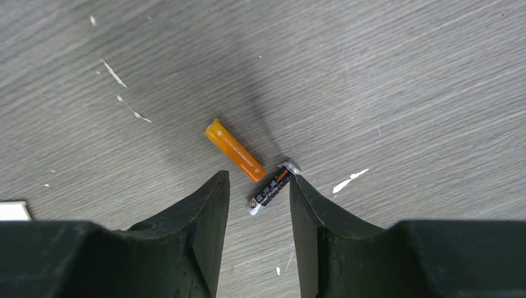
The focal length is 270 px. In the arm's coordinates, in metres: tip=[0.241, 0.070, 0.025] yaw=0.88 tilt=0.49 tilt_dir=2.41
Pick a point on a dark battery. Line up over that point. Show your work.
Dark battery: at (270, 188)
Where the gripper would land: (258, 174)
Gap right in the image ≈ 0.007 m
Gap up in the image ≈ -0.011 m
Image right, in the arm's axes = (cos(yaw), sin(yaw)) = (cos(0.88), sin(0.88)) = (0.637, 0.771)
Image up, in the arm's axes = (-sin(yaw), cos(yaw)) = (-0.771, 0.637)
Move = gap right * image right + gap up * image up = 0.007 * (0.637, 0.771) + (-0.011) * (-0.771, 0.637) = (0.013, -0.002) m
New position = tip + move = (0.241, 0.070) + (0.013, -0.002) = (0.254, 0.068) m
Distance to move = sqrt(0.013^2 + (-0.002)^2) = 0.013 m
Already lined up (within 0.02 m)? 0.013 < 0.02, so yes
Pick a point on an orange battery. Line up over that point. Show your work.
Orange battery: at (234, 150)
Where the gripper would land: (258, 174)
Gap right in the image ≈ -0.014 m
Gap up in the image ≈ 0.016 m
Image right, in the arm's axes = (cos(yaw), sin(yaw)) = (cos(0.88), sin(0.88)) = (0.637, 0.771)
Image up, in the arm's axes = (-sin(yaw), cos(yaw)) = (-0.771, 0.637)
Move = gap right * image right + gap up * image up = -0.014 * (0.637, 0.771) + 0.016 * (-0.771, 0.637) = (-0.021, -0.001) m
New position = tip + move = (0.241, 0.070) + (-0.021, -0.001) = (0.220, 0.069) m
Distance to move = sqrt((-0.021)^2 + (-0.001)^2) = 0.021 m
Already lined up (within 0.02 m)? 0.021 >= 0.02, so no
